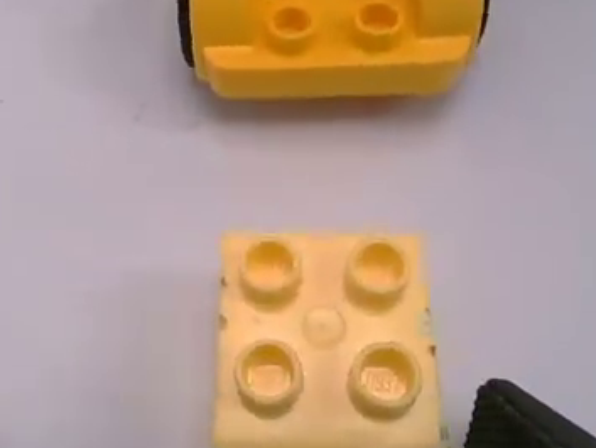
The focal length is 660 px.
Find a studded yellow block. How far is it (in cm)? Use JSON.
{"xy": [330, 442], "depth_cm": 8.9}
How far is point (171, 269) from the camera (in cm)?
12.6
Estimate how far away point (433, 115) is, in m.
0.140
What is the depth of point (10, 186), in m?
0.138
